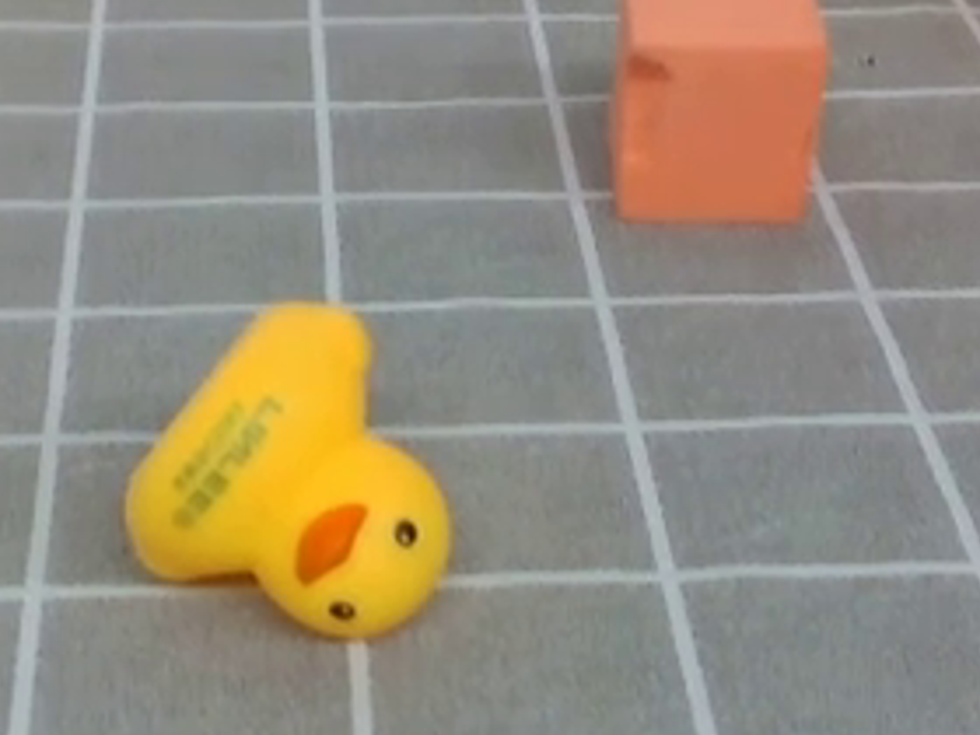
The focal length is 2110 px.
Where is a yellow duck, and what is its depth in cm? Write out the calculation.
Pixel: (271, 488)
Edges: (195, 398), (434, 586)
Size in pixels = sqrt((434 - 195)^2 + (586 - 398)^2) = 304 px
Physical size: about 4.4 cm
Distance from the camera = focal length * physical size / size in pixels = 2110 * 4.4 / 304 = 30.5 cm
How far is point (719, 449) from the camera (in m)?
0.36
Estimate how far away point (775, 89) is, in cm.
40.0
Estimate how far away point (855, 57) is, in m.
0.48
